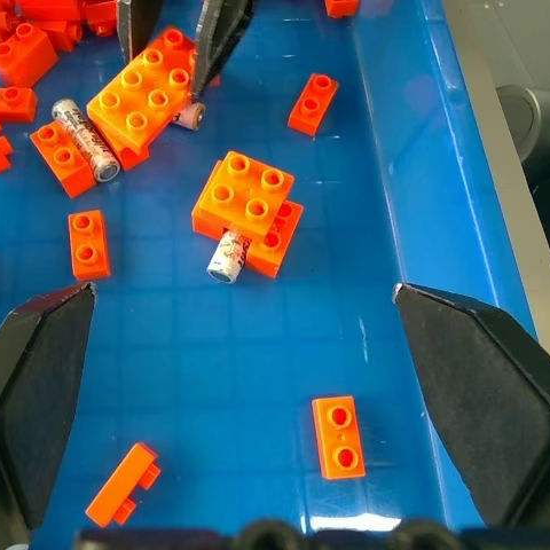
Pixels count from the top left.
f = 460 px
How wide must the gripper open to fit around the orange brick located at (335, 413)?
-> 0.6 in
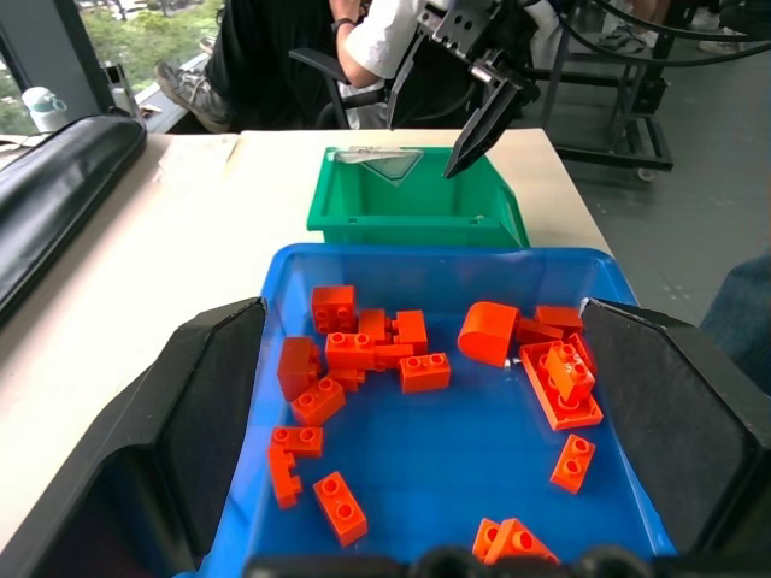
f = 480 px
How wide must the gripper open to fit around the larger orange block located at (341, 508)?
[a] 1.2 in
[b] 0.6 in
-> b
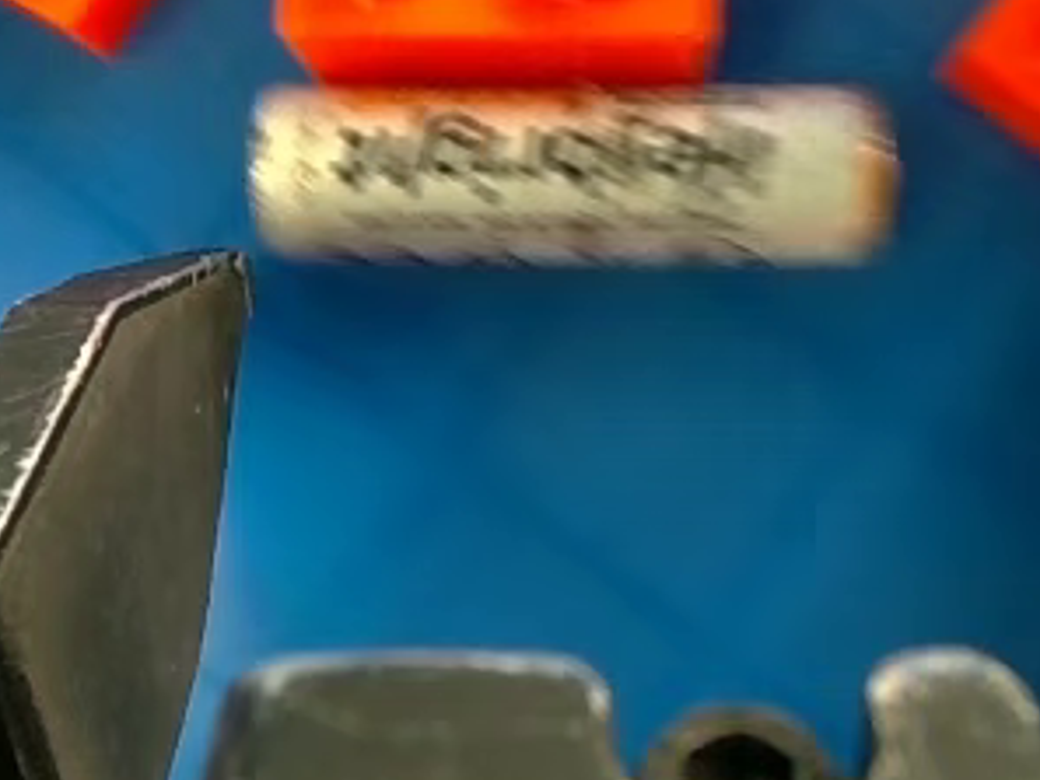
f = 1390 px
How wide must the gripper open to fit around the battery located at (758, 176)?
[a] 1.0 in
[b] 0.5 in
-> b
